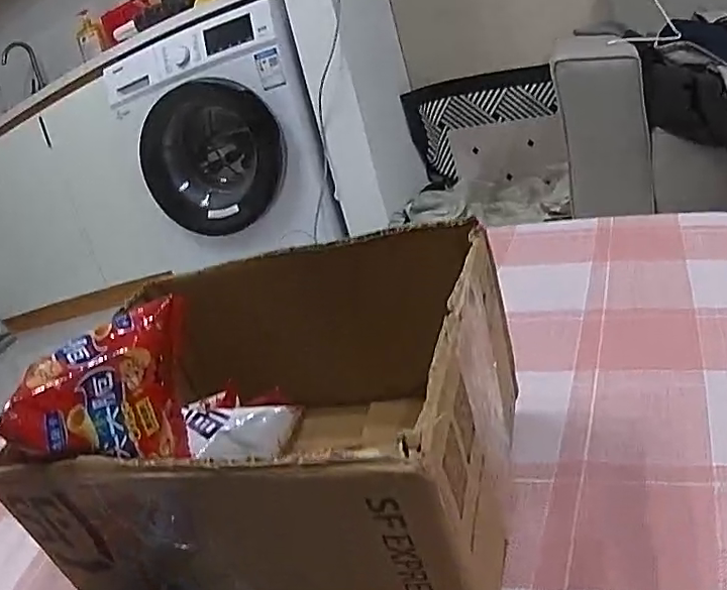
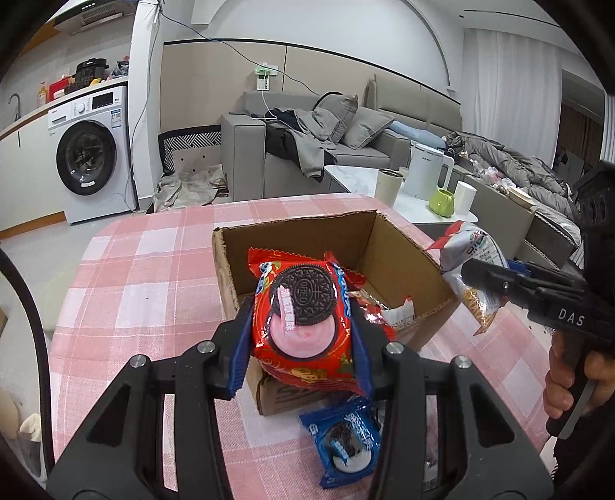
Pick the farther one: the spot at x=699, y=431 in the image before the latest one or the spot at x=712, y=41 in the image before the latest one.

the spot at x=712, y=41 in the image before the latest one

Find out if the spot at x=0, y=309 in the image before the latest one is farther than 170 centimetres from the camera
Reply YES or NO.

YES

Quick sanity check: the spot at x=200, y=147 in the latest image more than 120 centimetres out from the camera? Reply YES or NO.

YES

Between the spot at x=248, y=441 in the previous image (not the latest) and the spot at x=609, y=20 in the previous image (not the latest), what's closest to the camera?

the spot at x=248, y=441 in the previous image (not the latest)

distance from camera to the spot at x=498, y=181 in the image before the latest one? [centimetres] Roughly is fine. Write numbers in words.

two hundred eighty-five centimetres

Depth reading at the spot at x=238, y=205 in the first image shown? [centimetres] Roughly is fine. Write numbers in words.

two hundred thirty-two centimetres

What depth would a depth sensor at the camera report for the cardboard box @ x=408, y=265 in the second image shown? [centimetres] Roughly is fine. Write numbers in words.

thirty-one centimetres

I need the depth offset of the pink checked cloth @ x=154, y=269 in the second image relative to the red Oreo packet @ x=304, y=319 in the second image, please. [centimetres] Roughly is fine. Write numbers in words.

twenty-eight centimetres

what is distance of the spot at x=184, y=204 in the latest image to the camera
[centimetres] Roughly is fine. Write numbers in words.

one hundred eighty-five centimetres

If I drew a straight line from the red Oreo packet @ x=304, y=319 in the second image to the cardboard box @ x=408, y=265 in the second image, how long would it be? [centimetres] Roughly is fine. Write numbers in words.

twenty-six centimetres

